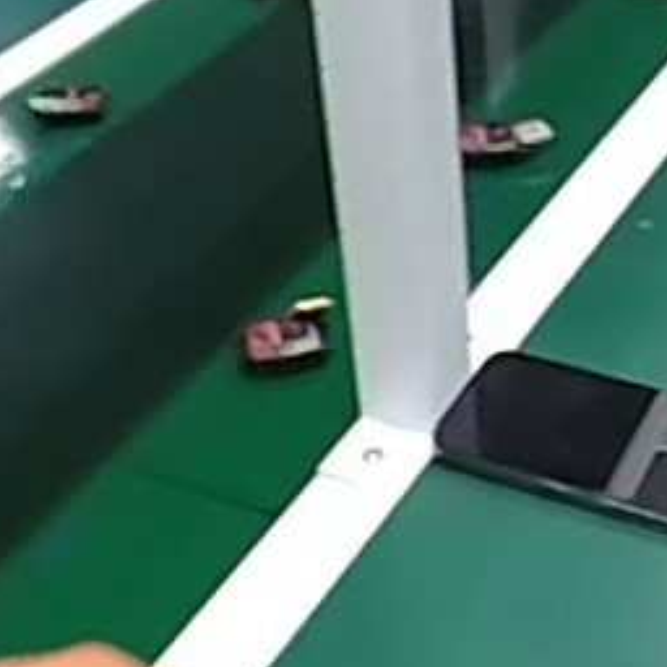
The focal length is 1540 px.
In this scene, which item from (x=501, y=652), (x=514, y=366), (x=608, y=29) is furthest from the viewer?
(x=608, y=29)

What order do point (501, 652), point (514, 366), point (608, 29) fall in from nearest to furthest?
point (501, 652) → point (514, 366) → point (608, 29)

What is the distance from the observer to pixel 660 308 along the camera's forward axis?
72.8 cm

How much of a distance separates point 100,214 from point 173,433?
40.4 cm

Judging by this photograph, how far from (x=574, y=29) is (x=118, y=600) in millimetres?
526

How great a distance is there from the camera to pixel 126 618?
0.663 m

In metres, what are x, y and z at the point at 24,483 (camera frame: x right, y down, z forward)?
(-0.230, 0.111, 1.153)

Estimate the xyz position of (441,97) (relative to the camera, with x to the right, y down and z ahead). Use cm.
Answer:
(4.4, -9.5, 61.4)

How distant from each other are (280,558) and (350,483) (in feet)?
0.165

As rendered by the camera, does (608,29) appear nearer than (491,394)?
No

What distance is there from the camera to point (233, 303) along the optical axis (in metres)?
1.115

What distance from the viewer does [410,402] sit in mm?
687

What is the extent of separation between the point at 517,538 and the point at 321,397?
0.129 m

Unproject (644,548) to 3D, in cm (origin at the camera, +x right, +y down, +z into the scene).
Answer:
(12.6, 8.7, 62.4)

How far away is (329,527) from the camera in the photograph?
2.151 ft

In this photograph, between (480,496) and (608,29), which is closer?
(480,496)

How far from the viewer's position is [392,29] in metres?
0.594

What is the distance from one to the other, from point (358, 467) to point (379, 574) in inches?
1.93

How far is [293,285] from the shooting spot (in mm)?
1103

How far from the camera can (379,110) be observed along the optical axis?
61.6 cm

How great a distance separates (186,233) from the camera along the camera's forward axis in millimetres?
1094

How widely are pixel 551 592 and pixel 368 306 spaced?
14.4 centimetres

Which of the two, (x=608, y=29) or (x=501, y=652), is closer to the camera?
(x=501, y=652)
